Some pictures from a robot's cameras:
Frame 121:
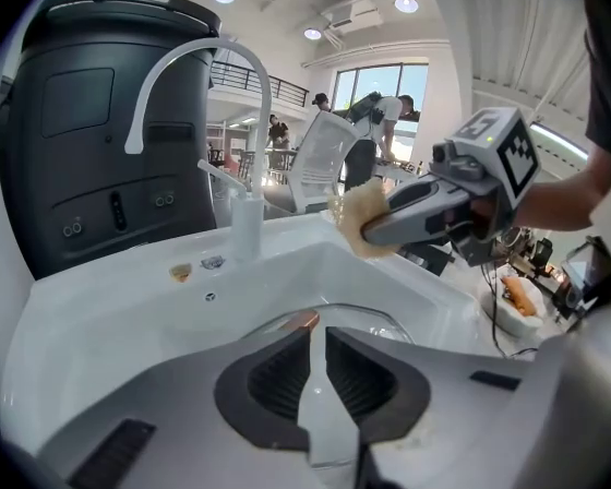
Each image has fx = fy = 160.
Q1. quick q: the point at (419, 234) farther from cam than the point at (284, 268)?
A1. No

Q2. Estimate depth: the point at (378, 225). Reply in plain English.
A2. The scene depth at the point at (378, 225) is 142 mm.

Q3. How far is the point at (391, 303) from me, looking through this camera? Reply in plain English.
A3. In camera coordinates, the point at (391, 303) has a depth of 306 mm.

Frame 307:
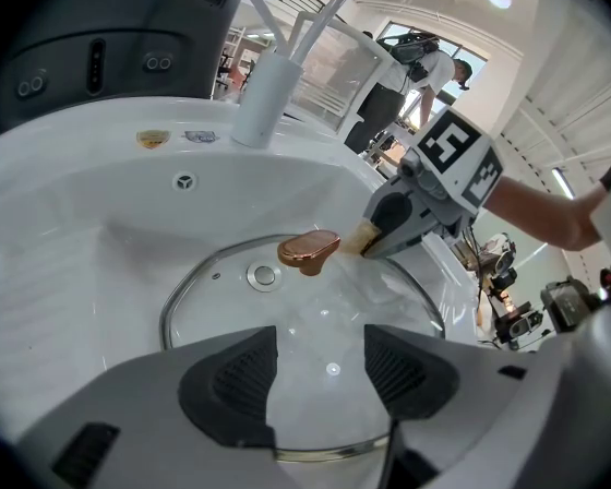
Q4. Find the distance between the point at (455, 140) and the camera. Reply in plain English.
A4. From the look of it, the point at (455, 140) is 101 mm from the camera.

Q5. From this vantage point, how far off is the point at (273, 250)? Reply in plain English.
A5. The distance from the camera to the point at (273, 250) comes out to 323 mm.

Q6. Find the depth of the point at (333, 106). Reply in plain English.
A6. The scene depth at the point at (333, 106) is 670 mm.

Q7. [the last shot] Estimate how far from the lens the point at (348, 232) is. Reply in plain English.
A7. The point at (348, 232) has a depth from the camera of 346 mm.

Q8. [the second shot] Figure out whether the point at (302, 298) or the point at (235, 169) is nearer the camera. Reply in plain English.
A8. Out of the point at (235, 169) and the point at (302, 298), closest to the camera is the point at (235, 169).

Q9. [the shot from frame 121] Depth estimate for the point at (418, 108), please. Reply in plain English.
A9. The z-distance from the camera to the point at (418, 108) is 2980 mm.

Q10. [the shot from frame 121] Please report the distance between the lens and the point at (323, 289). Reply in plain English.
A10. The photo places the point at (323, 289) at a depth of 428 mm.

